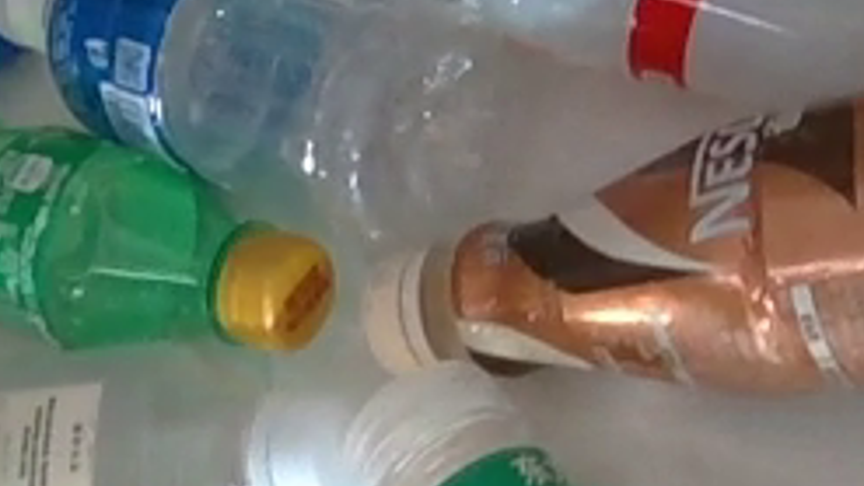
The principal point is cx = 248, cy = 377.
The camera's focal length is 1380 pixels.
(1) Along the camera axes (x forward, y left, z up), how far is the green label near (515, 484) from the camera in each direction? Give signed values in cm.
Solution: 29.0, -5.6, -2.2
